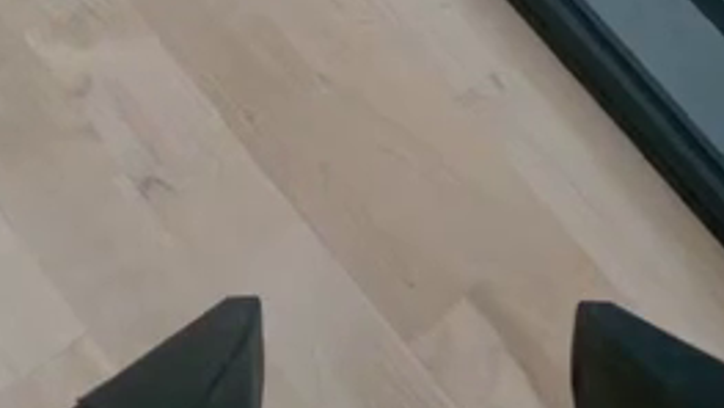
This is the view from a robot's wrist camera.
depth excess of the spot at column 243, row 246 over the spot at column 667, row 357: 0.256m
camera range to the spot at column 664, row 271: 0.399m
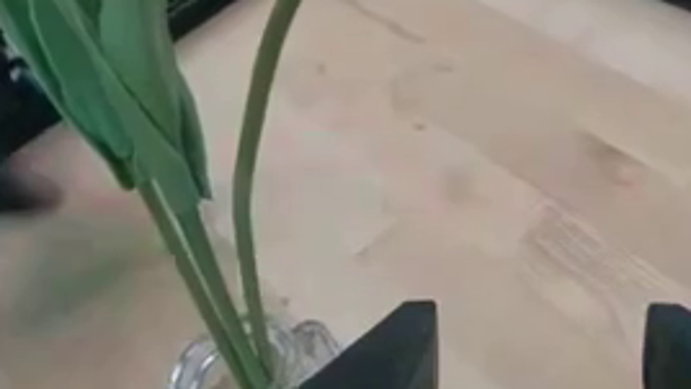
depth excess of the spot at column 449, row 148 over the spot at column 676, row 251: 0.108m
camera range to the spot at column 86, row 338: 0.500m
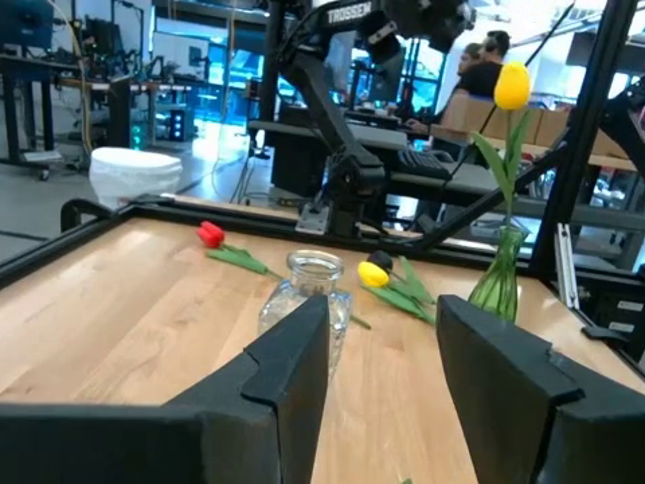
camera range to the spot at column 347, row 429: 0.355m
